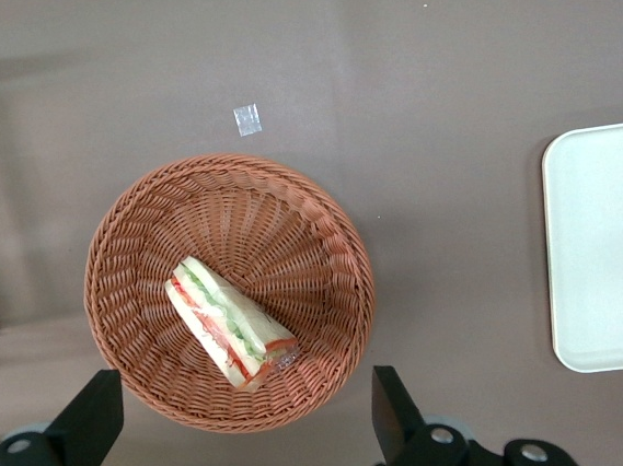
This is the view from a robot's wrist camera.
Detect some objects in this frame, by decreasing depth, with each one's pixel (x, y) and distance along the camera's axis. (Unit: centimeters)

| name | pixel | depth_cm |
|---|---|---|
| clear tape piece | [247, 119] | 46.4 |
| brown wicker basket | [262, 224] | 46.3 |
| white tray | [583, 169] | 44.4 |
| wrapped sandwich | [245, 344] | 37.4 |

